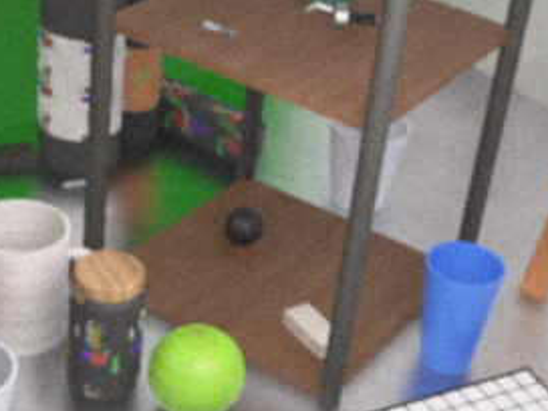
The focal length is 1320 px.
Determine whether the spot at pixel 168,385 or the bottle @ 73,33 is closer to the camera. Reply in plain English.
Answer: Between the spot at pixel 168,385 and the bottle @ 73,33, the one closer to the camera is the spot at pixel 168,385.
Could you estimate how far the spot at pixel 544,238 is from the camera? Reply in plain English.
Answer: The image puts the spot at pixel 544,238 at a depth of 1.39 m.
Judge whether the spot at pixel 77,365 lies more than 2 m away from the camera.
Answer: No
What is the depth value of the spot at pixel 156,101? Reply in plain English.
Answer: Looking through the camera, the spot at pixel 156,101 is about 1.48 m away.
Could you estimate how far the spot at pixel 266,355 is from the camera? Reply in plain English.
Answer: The spot at pixel 266,355 lies at roughly 1.17 m from the camera.
What distance separates the spot at pixel 15,244 from the camera? Reply in plain English.
Answer: The distance from the camera to the spot at pixel 15,244 is 1.18 m.
How far is the spot at pixel 230,97 from me, looking through this camera? Reply in plain English.
Answer: The camera depth at the spot at pixel 230,97 is 1.61 m.
What's the length of the vector from the spot at pixel 544,238 to the bottle @ 73,33? Reply in plain English.
Answer: The Euclidean distance from the spot at pixel 544,238 to the bottle @ 73,33 measures 0.53 m.
